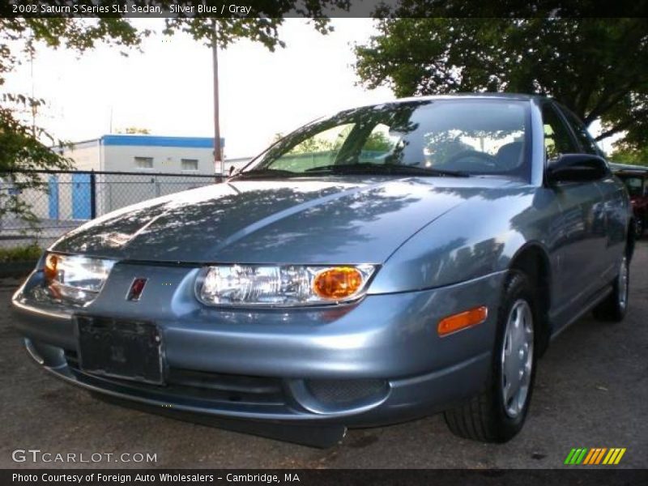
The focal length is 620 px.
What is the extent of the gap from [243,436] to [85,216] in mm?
6971

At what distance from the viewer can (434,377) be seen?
80.0 inches

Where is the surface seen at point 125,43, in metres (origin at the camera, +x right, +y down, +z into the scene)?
(-3.20, -3.21, 10.02)

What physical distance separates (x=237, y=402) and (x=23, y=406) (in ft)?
5.16

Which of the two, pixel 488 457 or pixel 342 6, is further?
pixel 342 6

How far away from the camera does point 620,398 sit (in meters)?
3.10

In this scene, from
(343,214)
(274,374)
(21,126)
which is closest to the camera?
(274,374)

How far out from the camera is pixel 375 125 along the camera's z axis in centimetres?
347

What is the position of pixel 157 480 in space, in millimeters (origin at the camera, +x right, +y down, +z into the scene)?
(-598, 854, 2242)

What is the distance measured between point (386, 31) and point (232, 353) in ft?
67.8

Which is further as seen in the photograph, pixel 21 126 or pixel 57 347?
pixel 21 126

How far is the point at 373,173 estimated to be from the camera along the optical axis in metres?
3.00

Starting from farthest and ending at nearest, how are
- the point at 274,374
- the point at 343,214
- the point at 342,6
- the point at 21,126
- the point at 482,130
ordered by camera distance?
the point at 342,6 → the point at 21,126 → the point at 482,130 → the point at 343,214 → the point at 274,374

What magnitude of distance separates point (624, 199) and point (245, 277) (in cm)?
345

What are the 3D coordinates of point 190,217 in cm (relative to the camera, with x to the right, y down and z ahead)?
(-53, -10, 248)

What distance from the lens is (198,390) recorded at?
2.09 metres

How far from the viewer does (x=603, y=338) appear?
4.31 metres

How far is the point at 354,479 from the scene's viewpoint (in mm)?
2244

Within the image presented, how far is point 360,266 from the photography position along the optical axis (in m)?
1.98

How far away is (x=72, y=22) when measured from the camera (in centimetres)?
923

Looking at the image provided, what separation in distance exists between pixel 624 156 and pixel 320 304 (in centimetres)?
5381

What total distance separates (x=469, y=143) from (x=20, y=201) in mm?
6660

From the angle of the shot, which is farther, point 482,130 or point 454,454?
point 482,130
